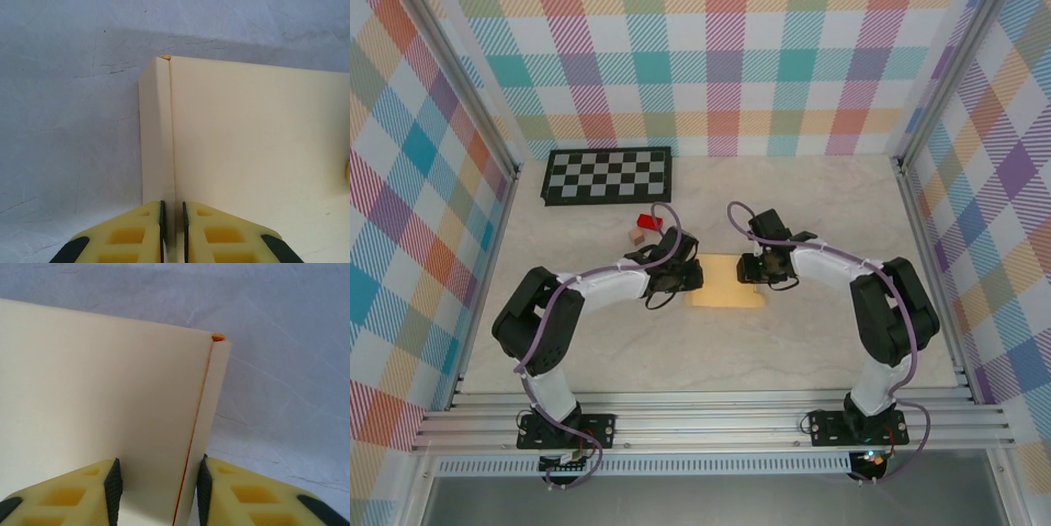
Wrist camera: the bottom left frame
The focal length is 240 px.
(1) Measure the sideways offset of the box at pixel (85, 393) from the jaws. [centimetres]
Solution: left by 3.1 cm
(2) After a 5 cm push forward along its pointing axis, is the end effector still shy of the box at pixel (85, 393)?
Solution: no
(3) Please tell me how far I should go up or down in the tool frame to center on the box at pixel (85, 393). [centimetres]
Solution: up by 2.4 cm
